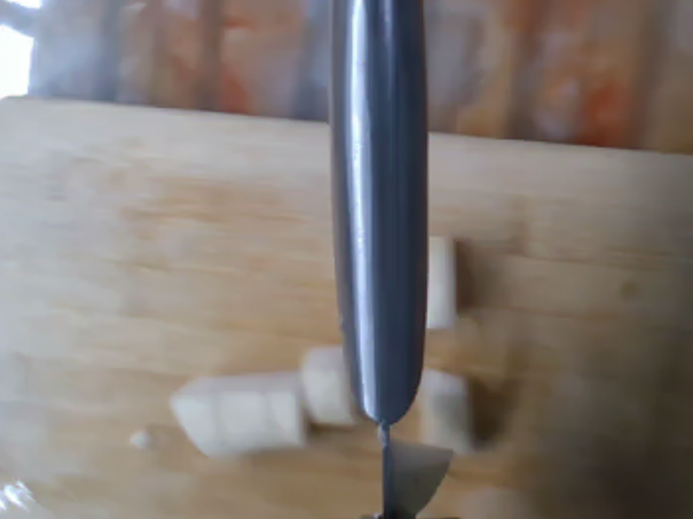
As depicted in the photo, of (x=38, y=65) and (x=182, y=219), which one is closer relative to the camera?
(x=182, y=219)

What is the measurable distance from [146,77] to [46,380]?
12.4cm

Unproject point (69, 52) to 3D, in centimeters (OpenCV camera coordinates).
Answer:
(-10.7, -8.0, 35.7)

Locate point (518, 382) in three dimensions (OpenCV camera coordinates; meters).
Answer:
(0.060, 0.043, 0.307)

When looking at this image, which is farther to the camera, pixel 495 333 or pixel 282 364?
pixel 282 364

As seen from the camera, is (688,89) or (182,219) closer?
(688,89)

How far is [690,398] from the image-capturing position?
0.293 m

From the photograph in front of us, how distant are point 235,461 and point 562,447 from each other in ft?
0.400

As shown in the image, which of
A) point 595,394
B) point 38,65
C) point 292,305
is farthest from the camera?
point 38,65

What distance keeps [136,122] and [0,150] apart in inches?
2.21

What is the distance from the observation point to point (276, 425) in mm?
303

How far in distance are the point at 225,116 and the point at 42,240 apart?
8.7 cm

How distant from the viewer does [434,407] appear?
0.301 metres

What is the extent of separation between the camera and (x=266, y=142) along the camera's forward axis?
0.324 metres

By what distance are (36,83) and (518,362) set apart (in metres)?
0.217

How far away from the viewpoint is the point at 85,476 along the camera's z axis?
353mm

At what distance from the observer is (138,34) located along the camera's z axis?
350 millimetres

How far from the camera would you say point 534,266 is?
0.991 feet

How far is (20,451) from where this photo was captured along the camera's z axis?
0.360m

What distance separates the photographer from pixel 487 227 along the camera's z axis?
30.5 cm

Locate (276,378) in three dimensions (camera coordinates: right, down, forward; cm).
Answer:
(-2.5, 4.2, 31.4)

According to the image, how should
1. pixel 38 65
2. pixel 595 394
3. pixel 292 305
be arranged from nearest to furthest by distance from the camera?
1. pixel 595 394
2. pixel 292 305
3. pixel 38 65

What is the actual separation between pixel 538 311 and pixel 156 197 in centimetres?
14.6
